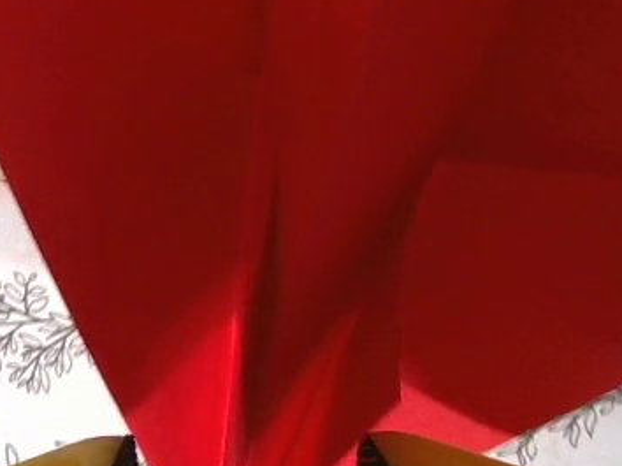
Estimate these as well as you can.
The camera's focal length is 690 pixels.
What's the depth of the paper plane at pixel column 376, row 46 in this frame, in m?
The camera is 0.091 meters from the paper plane at pixel column 376, row 46.
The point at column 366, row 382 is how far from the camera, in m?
It's roughly 0.111 meters from the lens.
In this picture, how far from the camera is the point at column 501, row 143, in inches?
4.0 inches.
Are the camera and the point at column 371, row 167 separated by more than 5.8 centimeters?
yes
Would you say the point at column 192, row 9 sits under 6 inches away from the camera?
yes
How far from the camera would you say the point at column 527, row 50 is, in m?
Maybe 0.097 meters.
